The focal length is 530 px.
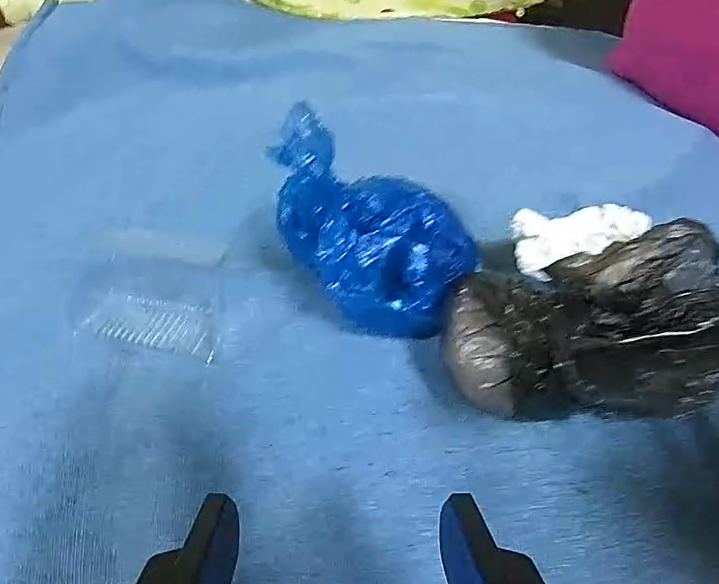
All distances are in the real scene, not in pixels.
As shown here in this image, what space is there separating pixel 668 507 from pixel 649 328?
79mm

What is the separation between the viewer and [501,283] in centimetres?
20.6

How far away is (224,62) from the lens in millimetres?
498

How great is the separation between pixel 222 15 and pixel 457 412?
54.1 centimetres

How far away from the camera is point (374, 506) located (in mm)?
187

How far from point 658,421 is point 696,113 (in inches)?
15.36

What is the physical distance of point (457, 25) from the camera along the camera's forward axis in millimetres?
623

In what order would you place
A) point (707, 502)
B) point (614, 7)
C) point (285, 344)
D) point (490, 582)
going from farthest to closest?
point (614, 7) > point (285, 344) > point (707, 502) > point (490, 582)

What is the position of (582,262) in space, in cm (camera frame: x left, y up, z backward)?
(-8.3, 1.3, -18.6)

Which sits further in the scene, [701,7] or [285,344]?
[701,7]

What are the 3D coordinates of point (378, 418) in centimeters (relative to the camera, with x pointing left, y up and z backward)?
(-0.8, -5.3, -21.6)

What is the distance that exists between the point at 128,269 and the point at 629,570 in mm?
292

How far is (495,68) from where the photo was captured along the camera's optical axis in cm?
49.2

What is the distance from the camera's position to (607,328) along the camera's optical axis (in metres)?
0.175

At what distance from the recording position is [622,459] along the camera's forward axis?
0.640 ft

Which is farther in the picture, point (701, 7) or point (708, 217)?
point (701, 7)

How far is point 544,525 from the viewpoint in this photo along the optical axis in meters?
0.177

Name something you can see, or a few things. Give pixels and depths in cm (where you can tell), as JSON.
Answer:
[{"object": "knotted blue plastic bag", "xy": [370, 246], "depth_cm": 21.2}, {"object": "clear plastic tray", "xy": [155, 306]}, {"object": "white tissue wad", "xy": [578, 229], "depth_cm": 24.3}, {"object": "blue blanket", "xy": [76, 470], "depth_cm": 19.5}, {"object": "crumpled black plastic bag", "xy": [604, 332], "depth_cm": 17.5}]
